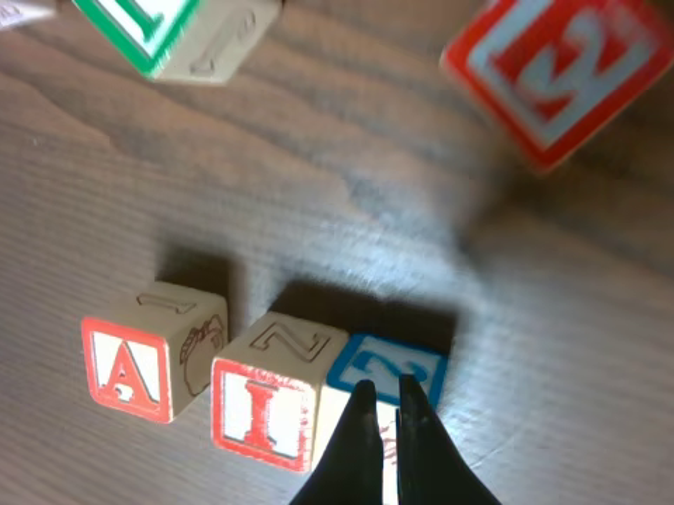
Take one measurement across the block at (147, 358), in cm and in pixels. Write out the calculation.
Physical size ~ 4.1 cm
Opposite edges: (134, 414), (166, 284)
Apparent size = sqrt((166 - 134)**2 + (414 - 284)**2) = 134 px
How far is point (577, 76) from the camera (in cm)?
7.9
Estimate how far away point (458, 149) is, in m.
0.118
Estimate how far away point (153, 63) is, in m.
0.100
